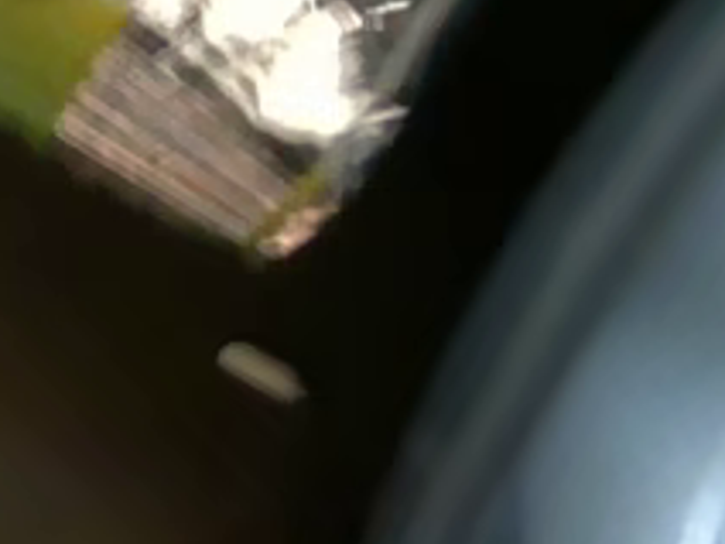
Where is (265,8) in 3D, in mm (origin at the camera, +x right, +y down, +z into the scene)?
(-6, -16, 69)

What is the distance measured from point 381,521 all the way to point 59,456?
0.027 m

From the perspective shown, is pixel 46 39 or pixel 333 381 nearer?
pixel 46 39

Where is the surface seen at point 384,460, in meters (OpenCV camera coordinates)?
(0.002, 0.016, 0.095)

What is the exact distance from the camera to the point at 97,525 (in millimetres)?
93

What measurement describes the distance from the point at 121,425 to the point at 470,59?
40mm

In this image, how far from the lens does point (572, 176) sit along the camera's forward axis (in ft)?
0.293

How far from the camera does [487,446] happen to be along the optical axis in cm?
9.3

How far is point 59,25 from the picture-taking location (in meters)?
0.065

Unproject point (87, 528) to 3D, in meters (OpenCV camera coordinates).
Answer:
(-0.023, 0.021, 0.093)

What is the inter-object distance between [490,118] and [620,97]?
0.035ft

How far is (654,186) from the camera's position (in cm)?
8.9

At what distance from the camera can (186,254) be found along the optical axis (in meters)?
0.087

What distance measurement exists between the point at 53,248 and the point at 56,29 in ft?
0.081

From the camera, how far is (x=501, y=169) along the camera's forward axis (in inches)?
3.47

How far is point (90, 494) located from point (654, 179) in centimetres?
5.3

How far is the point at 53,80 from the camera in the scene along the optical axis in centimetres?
6.7

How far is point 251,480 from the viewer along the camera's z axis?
9.4cm
